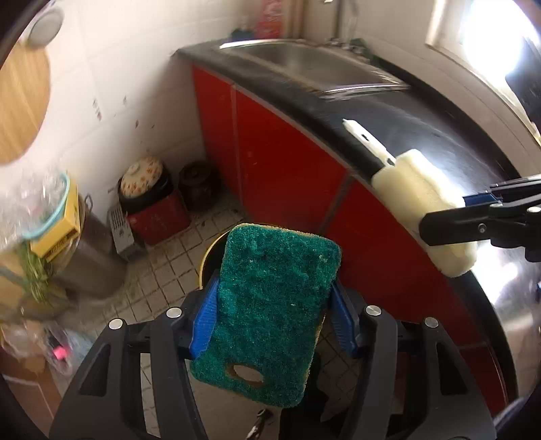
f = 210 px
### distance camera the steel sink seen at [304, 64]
0.604 m.

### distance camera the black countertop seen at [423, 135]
0.268 m.

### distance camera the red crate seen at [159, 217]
0.823 m.

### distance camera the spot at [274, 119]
0.389 m.

